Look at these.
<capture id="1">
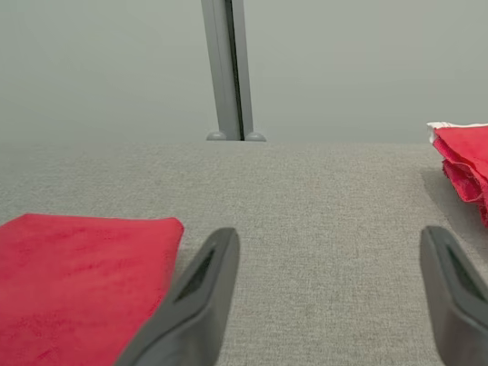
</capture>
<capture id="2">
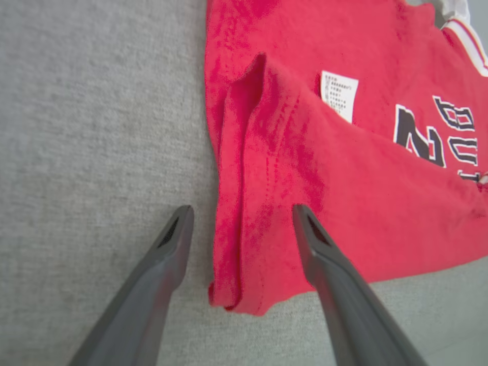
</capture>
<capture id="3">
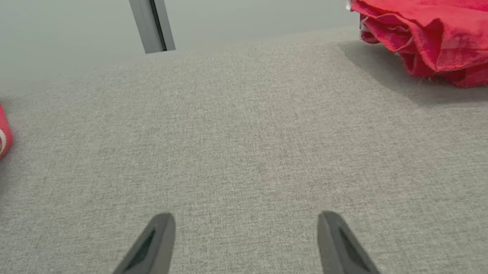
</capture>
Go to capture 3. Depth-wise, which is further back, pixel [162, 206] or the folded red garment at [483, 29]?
the folded red garment at [483, 29]
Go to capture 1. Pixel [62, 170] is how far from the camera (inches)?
17.7 inches
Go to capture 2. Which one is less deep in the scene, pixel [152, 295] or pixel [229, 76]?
pixel [152, 295]
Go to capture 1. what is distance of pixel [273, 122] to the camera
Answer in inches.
32.9 inches
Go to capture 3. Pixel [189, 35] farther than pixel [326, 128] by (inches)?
20.6 inches
